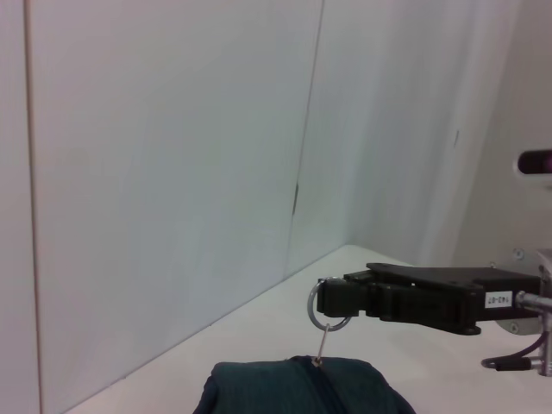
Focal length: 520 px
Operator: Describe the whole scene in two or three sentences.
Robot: A black gripper reaches in from the right and holds a metal ring. Below the ring, at the bottom of the view, is a dark teal fabric item with a black strip. The surroundings are plain white panels and a white surface.
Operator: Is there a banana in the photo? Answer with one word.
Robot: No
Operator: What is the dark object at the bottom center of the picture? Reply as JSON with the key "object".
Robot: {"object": "dark teal fabric item with a black strip down it"}
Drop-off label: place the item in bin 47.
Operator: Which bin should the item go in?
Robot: Bin 47
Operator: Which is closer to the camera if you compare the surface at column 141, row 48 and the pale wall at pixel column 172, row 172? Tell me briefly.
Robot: The surface at column 141, row 48, I think.
